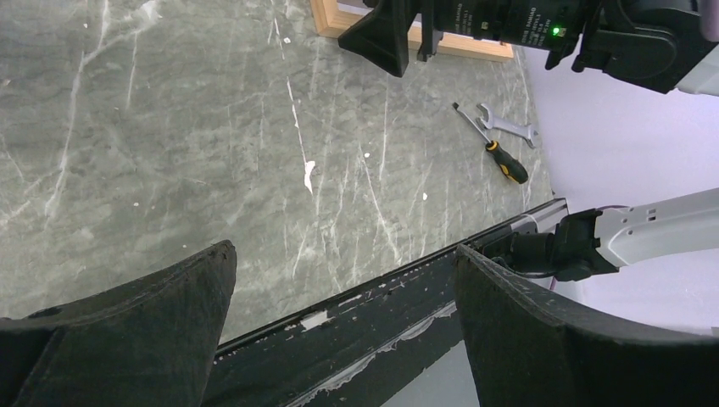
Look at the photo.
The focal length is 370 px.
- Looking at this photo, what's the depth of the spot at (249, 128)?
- 319 mm
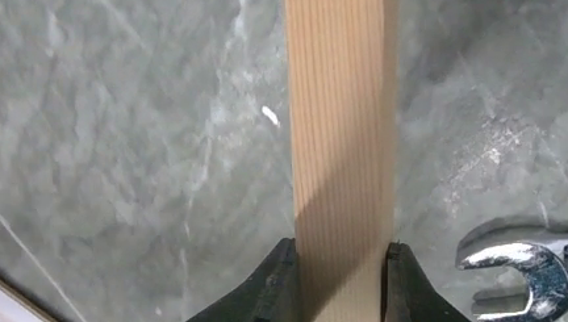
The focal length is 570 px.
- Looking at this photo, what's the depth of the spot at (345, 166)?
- 123 mm
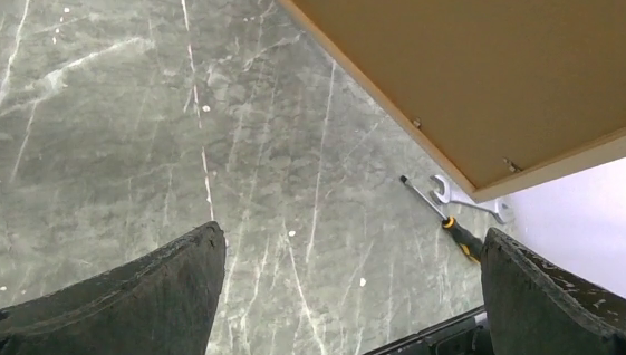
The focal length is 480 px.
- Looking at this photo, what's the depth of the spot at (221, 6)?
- 495 mm
